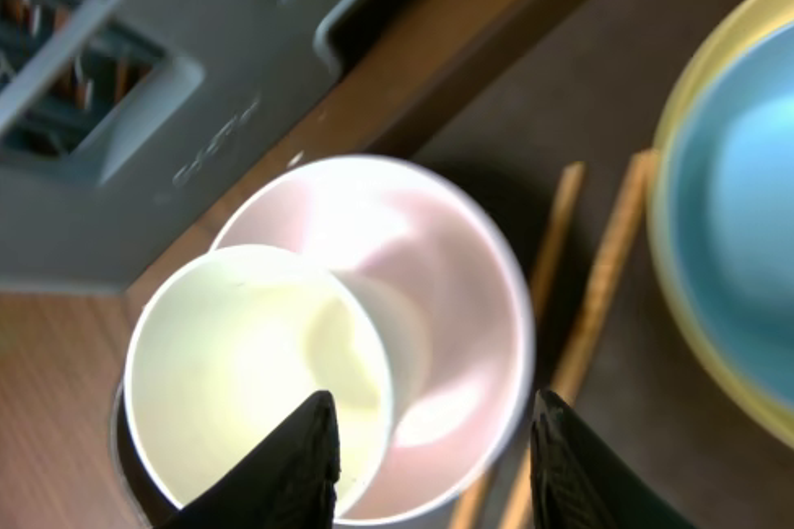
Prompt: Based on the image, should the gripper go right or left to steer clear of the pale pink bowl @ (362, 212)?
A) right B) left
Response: A

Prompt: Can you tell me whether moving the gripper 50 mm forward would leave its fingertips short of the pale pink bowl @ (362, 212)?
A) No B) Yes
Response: B

